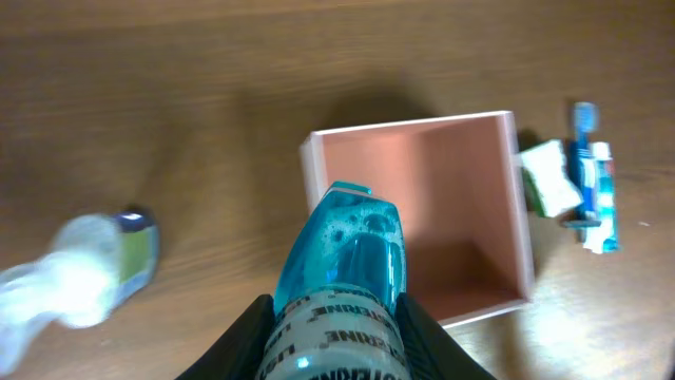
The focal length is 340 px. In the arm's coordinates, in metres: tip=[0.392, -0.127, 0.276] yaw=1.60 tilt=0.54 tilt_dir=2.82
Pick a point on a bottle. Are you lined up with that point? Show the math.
Bottle: pixel (66, 288)
Spot straight below the gripper: (334, 312)
Gap right in the picture ≈ -0.140 m
Gap up in the picture ≈ -0.024 m (measured parallel to the ground, though from here the point appears above the landing spot)
Picture right, in the arm's axes = (cos(yaw), sin(yaw)) = (cos(1.60), sin(1.60)) = (-0.029, 1.000)
Picture up, in the arm's axes = (-sin(yaw), cos(yaw)) = (-1.000, -0.029)
Move = gap right × picture right + gap up × picture up = -0.140 × (-0.029, 1.000) + (-0.024) × (-1.000, -0.029) = (0.028, -0.139) m
New position = tip + move = (0.392, -0.127) + (0.028, -0.139) = (0.420, -0.266) m
Length of the move = √(0.028² + (-0.139)²) = 0.142 m
Lined up (within 0.02 m)? 0.142 ≥ 0.02, so no
